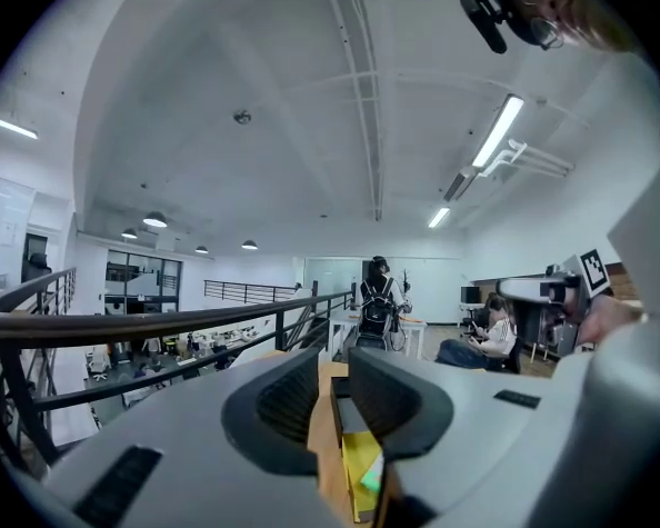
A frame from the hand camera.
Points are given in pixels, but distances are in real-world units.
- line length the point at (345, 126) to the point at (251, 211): 13.2 ft
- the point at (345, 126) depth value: 7.1 ft
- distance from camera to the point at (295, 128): 7.3 ft
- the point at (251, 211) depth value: 16.6 ft
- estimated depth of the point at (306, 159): 9.7 ft
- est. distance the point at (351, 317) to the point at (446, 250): 14.3 ft
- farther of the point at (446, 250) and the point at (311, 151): The point at (446, 250)
